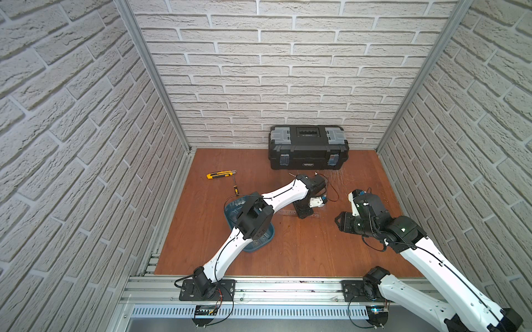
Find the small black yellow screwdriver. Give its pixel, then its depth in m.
(236, 191), 1.022 m
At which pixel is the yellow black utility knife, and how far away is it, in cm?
(222, 173), 110.7 cm
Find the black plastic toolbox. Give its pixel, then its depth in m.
(305, 147), 0.995 m
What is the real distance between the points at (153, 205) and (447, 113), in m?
1.296
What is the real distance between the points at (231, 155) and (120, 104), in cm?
58.3
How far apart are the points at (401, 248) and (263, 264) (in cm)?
53.0
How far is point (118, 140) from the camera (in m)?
0.704
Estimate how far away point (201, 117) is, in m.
1.103
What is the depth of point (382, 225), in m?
0.534
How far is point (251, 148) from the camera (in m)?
1.250
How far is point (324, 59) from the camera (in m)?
0.864
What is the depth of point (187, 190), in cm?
104.7
